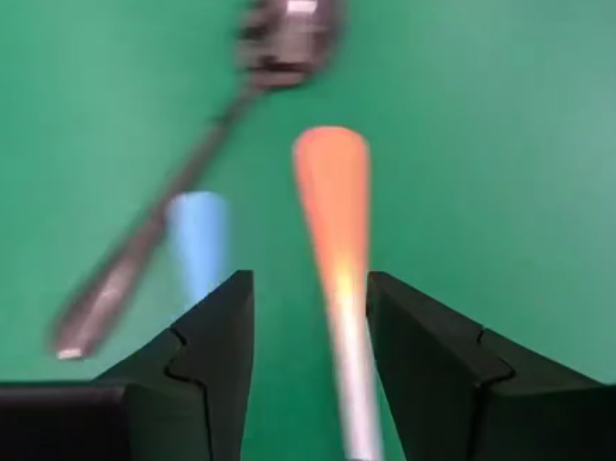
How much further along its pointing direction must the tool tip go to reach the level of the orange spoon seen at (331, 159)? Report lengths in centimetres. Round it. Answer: 7 cm
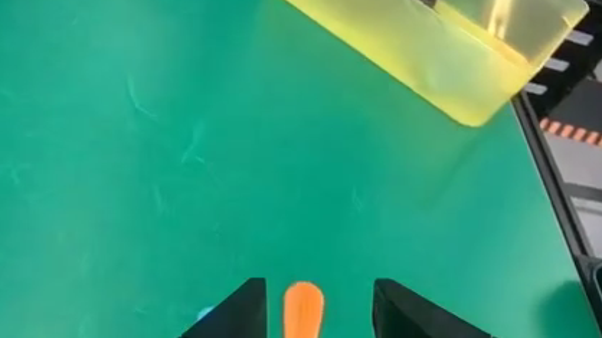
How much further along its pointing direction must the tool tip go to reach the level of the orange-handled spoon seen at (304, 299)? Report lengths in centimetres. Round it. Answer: 13 cm
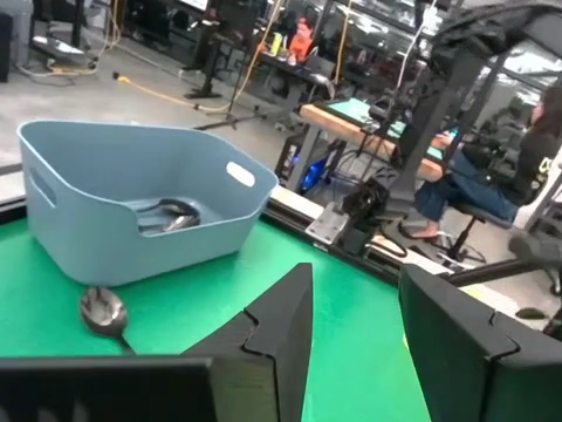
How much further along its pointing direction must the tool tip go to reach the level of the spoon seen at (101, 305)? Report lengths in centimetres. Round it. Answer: 21 cm
